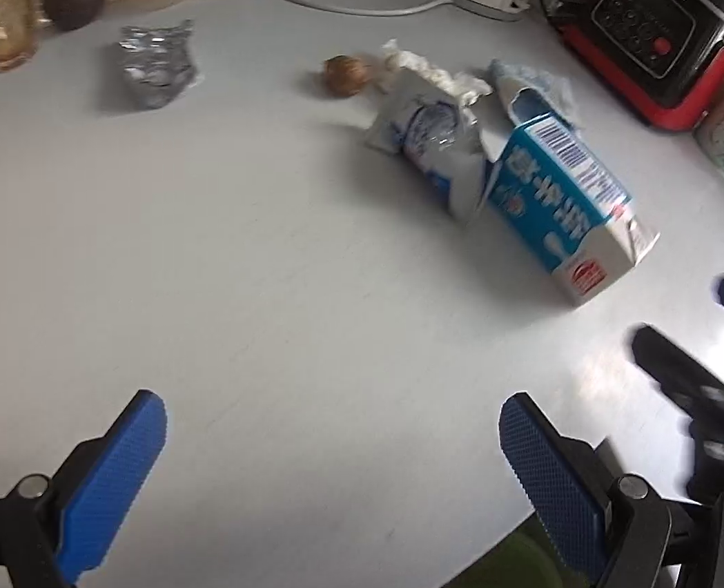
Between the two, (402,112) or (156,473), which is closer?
(156,473)

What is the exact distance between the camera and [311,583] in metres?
0.16

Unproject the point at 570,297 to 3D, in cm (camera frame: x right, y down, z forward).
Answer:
(13.7, 0.3, 25.5)

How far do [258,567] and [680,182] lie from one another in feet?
1.73

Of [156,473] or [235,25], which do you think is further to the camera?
[235,25]

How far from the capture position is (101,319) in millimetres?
189

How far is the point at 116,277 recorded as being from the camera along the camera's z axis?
0.658 ft

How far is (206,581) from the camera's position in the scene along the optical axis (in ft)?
0.48

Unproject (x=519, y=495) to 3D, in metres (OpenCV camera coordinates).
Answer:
(0.084, 0.105, 0.194)

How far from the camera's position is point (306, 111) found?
0.28m

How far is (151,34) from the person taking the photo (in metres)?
0.29

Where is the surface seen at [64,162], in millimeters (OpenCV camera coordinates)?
(-199, -89, 225)

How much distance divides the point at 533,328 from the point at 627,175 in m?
0.23

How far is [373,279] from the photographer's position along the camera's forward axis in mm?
233

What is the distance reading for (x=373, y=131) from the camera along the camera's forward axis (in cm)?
27.9

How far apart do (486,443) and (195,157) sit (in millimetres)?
239

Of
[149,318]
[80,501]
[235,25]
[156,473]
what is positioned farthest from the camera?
[235,25]

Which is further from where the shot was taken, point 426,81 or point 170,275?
point 426,81

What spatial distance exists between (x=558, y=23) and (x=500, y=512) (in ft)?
1.94

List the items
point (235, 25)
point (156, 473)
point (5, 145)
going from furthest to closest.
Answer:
point (235, 25) → point (5, 145) → point (156, 473)

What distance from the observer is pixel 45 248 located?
0.647ft

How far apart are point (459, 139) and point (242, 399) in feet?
0.62
